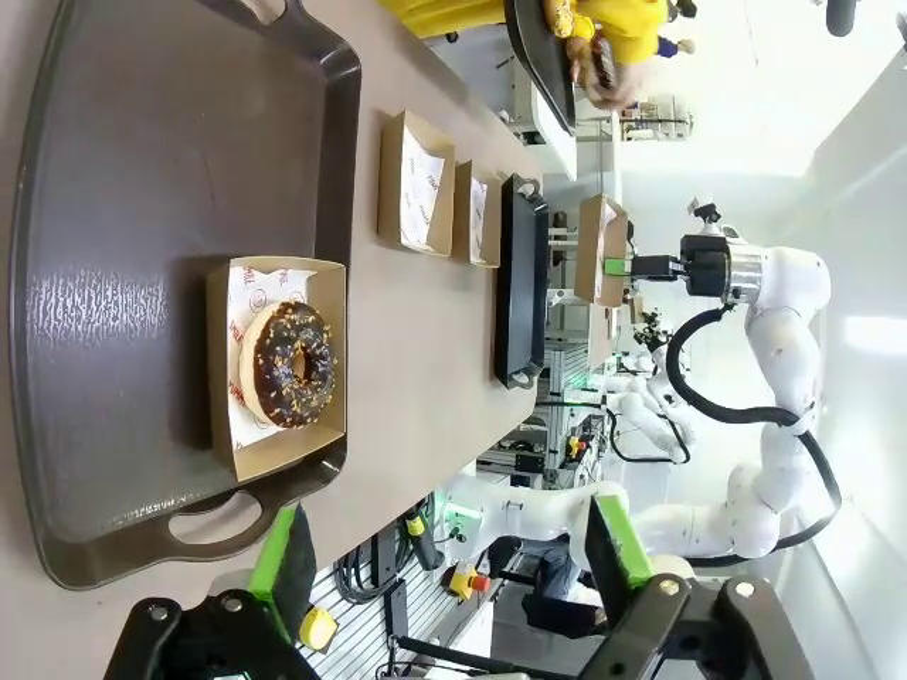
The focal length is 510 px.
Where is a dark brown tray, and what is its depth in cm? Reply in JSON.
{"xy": [190, 138], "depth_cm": 28.6}
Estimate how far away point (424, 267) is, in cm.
62.0
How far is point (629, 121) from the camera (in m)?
4.316
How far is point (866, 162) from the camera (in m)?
2.415
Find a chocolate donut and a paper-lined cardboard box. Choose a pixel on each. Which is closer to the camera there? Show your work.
Chocolate donut: at (288, 361), depth ≈ 34.7 cm
Paper-lined cardboard box: at (603, 218), depth ≈ 61.2 cm
Comparison: 34.7 < 61.2
Answer: chocolate donut
